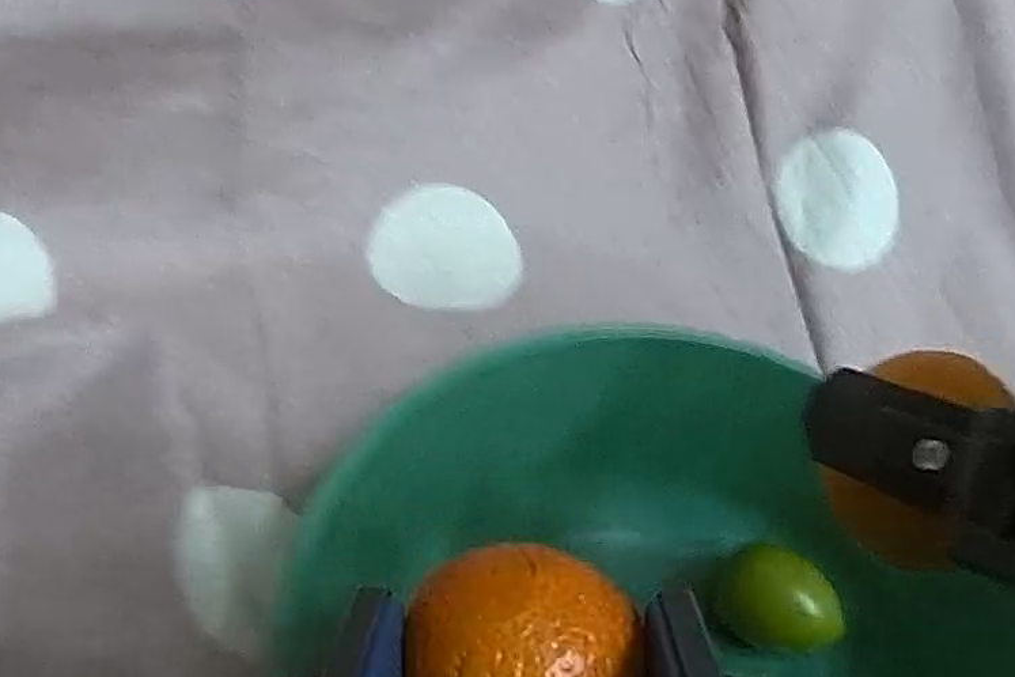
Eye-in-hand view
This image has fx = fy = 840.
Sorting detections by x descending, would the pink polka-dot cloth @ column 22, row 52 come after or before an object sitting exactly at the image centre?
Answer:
After
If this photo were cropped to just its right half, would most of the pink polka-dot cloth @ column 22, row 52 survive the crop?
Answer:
No
